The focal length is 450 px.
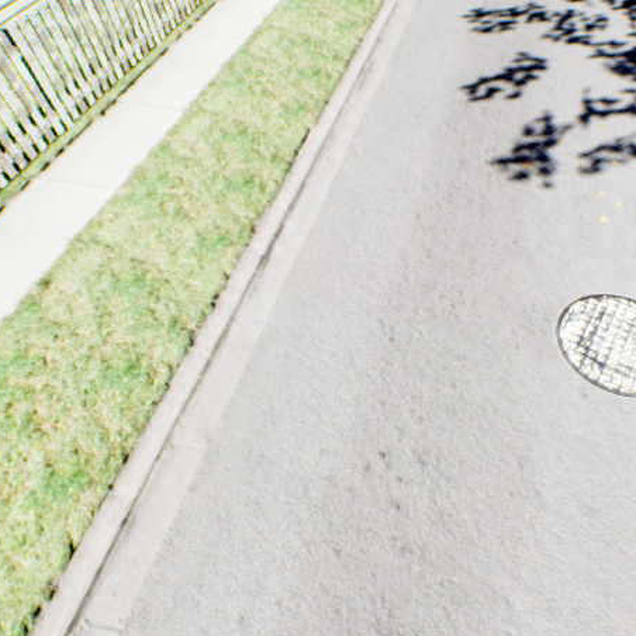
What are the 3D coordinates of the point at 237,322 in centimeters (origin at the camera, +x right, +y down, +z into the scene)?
(-78, 6, 460)

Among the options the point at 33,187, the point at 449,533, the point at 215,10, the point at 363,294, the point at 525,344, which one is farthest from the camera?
the point at 215,10

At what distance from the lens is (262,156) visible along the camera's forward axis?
5996 mm

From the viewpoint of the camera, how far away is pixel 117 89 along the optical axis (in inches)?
289

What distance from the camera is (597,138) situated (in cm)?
573

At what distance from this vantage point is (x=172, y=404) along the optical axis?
400 cm

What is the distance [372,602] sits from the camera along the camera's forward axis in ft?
9.85

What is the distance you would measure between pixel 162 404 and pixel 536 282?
3780mm

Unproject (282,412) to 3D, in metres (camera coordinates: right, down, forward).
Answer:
(-0.29, 0.84, 3.95)

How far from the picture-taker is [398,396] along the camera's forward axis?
12.8 ft

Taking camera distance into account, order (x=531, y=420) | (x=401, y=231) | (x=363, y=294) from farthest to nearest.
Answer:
1. (x=401, y=231)
2. (x=363, y=294)
3. (x=531, y=420)

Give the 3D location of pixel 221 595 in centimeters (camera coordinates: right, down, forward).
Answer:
(-66, 196, 317)

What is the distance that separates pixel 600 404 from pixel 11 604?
15.3 ft

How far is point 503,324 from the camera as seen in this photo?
4.20 meters

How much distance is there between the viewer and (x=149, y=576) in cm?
332

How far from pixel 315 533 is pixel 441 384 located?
1.62 metres

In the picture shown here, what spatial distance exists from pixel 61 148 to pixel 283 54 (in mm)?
3657

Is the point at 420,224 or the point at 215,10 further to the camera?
the point at 215,10

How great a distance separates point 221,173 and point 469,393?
13.3 feet

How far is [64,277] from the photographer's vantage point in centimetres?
505

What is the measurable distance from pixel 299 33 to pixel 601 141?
5.28m

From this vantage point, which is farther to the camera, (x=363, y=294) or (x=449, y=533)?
(x=363, y=294)
